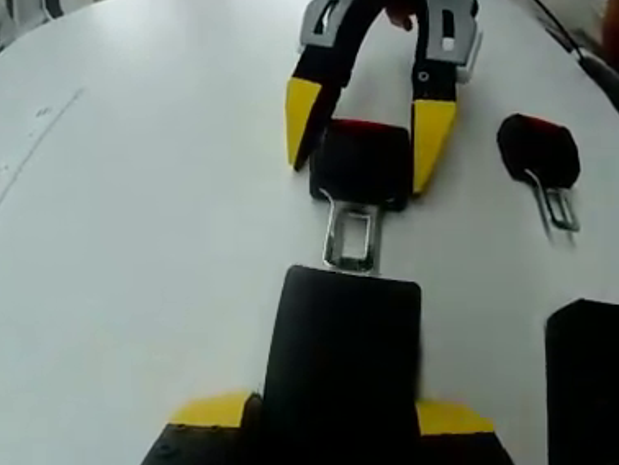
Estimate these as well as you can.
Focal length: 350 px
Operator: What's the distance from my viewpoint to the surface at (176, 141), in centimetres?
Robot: 21.6 cm
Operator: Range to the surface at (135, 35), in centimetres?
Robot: 35.2 cm
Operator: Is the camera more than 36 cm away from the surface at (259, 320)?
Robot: No
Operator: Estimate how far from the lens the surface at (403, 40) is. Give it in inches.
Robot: 12.0 in
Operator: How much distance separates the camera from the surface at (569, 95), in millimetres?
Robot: 261 mm
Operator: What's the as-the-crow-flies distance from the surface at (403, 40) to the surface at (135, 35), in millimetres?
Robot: 325 mm
